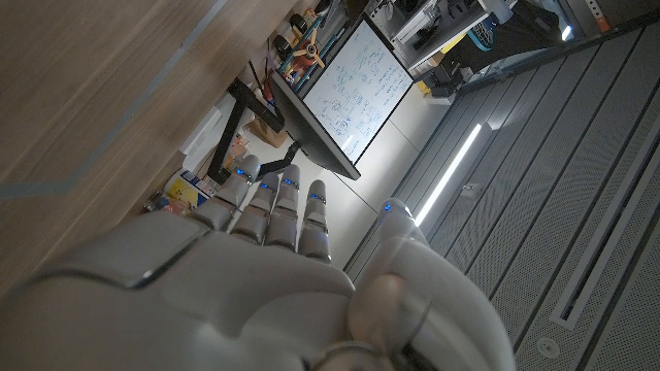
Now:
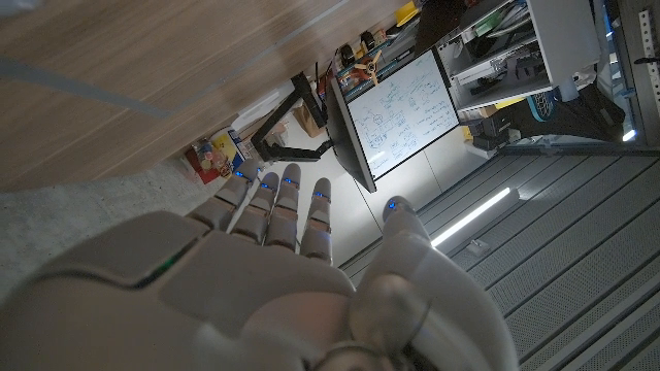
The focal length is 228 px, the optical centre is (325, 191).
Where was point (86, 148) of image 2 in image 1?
out of view
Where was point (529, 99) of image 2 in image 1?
[470, 33]
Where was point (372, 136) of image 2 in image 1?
[337, 124]
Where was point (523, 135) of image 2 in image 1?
[474, 70]
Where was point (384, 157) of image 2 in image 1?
[354, 139]
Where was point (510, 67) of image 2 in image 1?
[443, 10]
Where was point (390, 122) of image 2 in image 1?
[349, 103]
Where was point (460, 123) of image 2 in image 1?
[414, 80]
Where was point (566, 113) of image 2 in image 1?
[506, 35]
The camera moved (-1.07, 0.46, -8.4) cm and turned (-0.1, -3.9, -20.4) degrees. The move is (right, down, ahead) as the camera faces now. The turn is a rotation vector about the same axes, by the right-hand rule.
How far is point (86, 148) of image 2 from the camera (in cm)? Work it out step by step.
In image 1: out of view, so can't triangulate
Estimated depth ≈ 34.8 cm
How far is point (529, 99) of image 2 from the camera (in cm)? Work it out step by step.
In image 1: (470, 33)
Lens distortion: small, but non-square pixels can throw off triangulation
Estimated depth ≈ 188.7 cm
